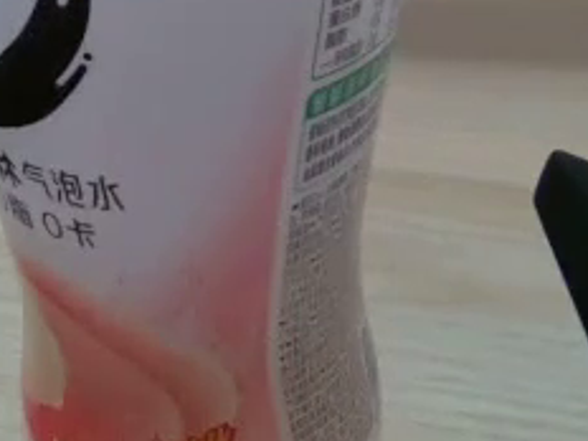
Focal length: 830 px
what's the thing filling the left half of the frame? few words A labelled drink bottle
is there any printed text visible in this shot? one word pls Yes
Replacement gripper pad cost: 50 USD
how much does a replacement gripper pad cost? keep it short 50 USD
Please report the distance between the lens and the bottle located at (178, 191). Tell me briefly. Measured from the camera, the bottle located at (178, 191) is 93 mm away.
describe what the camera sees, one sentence A close-up of a white and pink sparkling water bottle with Chinese text on its label, in front of a pale wood-grain surface, with a black object at the right edge.
